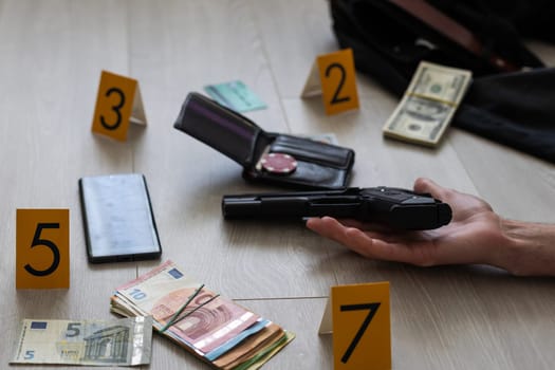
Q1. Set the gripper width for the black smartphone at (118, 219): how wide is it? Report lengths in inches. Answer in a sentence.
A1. The width of the black smartphone at (118, 219) is 2.8in.

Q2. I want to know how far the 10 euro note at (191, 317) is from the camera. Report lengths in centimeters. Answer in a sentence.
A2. From the lens, the 10 euro note at (191, 317) is about 116.7cm away.

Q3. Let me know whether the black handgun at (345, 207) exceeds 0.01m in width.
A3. Yes

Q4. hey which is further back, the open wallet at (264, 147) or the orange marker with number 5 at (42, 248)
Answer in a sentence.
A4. Between the open wallet at (264, 147) and the orange marker with number 5 at (42, 248), the one lying at greater depth is the open wallet.

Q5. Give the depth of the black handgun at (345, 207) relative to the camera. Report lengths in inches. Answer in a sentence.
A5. Seen from the camera, the black handgun at (345, 207) lies at a depth of 50.2in.

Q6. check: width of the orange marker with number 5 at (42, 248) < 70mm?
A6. Yes

